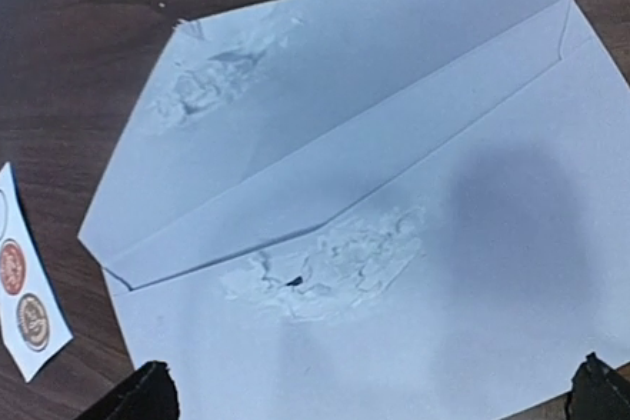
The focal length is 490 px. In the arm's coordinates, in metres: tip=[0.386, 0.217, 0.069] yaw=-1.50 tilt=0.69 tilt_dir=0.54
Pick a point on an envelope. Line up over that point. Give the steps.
Envelope: at (389, 199)
Going straight down, the gripper lands at: (436, 341)
Error right in the image ≈ -0.015 m
Error up in the image ≈ 0.047 m
Image right, in the arm's axes = (cos(yaw), sin(yaw)) = (cos(-1.50), sin(-1.50)) = (0.071, -0.997)
Image up, in the arm's axes = (-sin(yaw), cos(yaw)) = (0.997, 0.071)
Move = error right × image right + error up × image up = -0.015 × (0.071, -0.997) + 0.047 × (0.997, 0.071) = (0.046, 0.018) m
New position = tip + move = (0.386, 0.217) + (0.046, 0.018) = (0.432, 0.235) m
Length of the move = √(0.046² + 0.018²) = 0.049 m
Lined up before the move (within 0.02 m)? 0.049 ≥ 0.02, so no
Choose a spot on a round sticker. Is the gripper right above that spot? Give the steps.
Round sticker: at (33, 315)
Going straight down, the gripper lands at: (436, 341)
Error right in the image ≈ -0.219 m
Error up in the image ≈ -0.015 m (as if seen from straight overhead; perspective puts the point's pixel above the landing spot)
Image right, in the arm's axes = (cos(yaw), sin(yaw)) = (cos(-1.50), sin(-1.50)) = (0.071, -0.997)
Image up, in the arm's axes = (-sin(yaw), cos(yaw)) = (0.997, 0.071)
Move = error right × image right + error up × image up = -0.219 × (0.071, -0.997) + (-0.015) × (0.997, 0.071) = (-0.031, 0.217) m
New position = tip + move = (0.386, 0.217) + (-0.031, 0.217) = (0.355, 0.434) m
Length of the move = √((-0.031)² + 0.217²) = 0.219 m
Lined up (within 0.02 m)? 0.219 ≥ 0.02, so no
